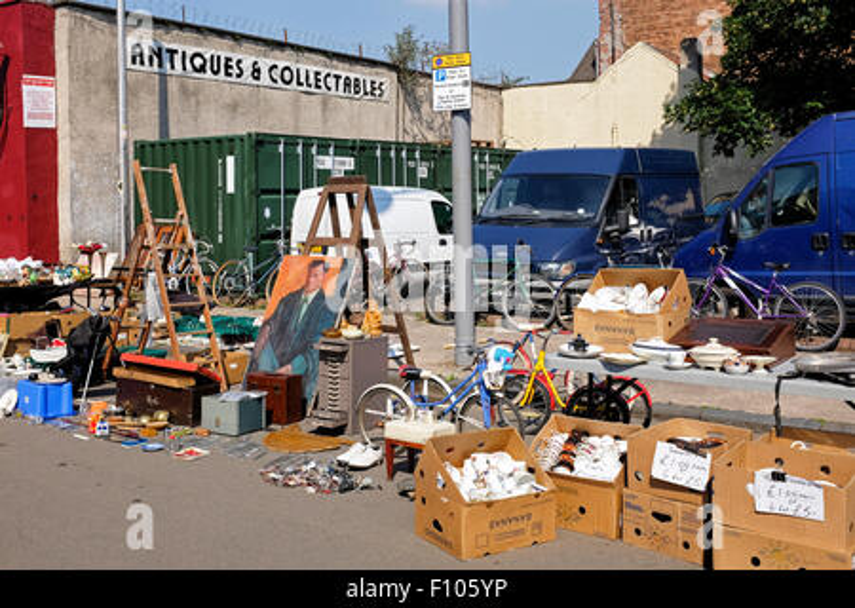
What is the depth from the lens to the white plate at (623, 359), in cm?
616.4
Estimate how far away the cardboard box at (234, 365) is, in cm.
1021.9
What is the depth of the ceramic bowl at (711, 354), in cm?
588.3
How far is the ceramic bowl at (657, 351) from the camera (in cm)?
620.3
